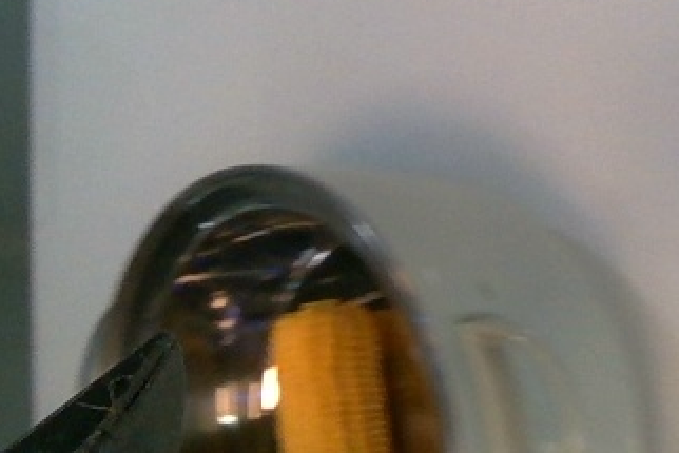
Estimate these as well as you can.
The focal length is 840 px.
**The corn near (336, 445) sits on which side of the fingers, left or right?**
left

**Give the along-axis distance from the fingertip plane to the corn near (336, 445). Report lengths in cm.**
18.2 centimeters

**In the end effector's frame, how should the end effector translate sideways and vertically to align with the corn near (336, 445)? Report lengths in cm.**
left 6.2 centimeters, down 21.2 centimeters

